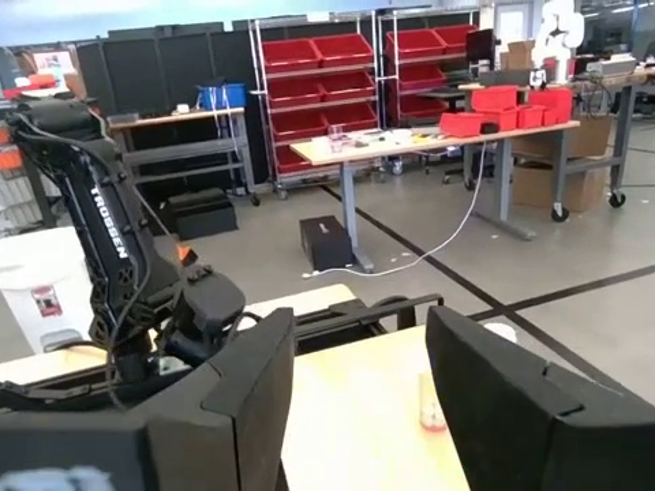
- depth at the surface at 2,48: 14.8 feet
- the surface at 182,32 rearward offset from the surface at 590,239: 4.0 feet
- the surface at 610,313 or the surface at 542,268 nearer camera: The surface at 610,313
